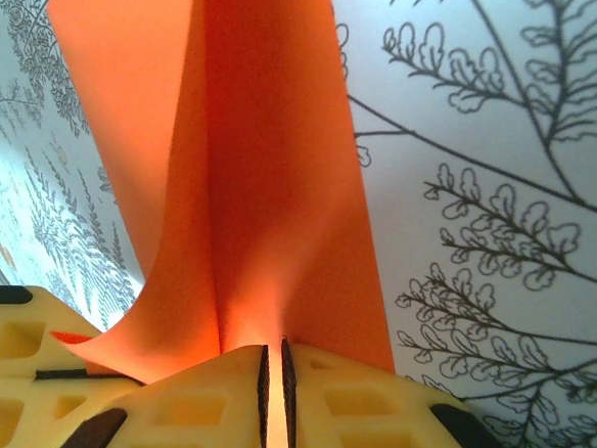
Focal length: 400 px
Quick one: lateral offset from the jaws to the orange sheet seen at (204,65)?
It's 1.5 centimeters left.
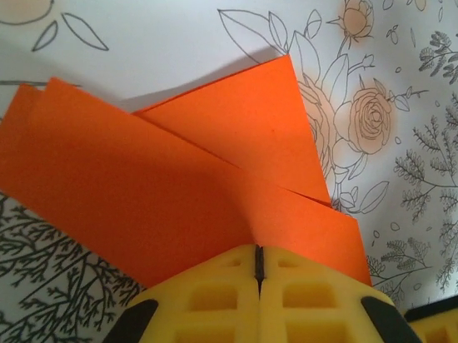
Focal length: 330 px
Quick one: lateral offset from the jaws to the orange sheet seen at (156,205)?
It's 2.4 centimeters left.
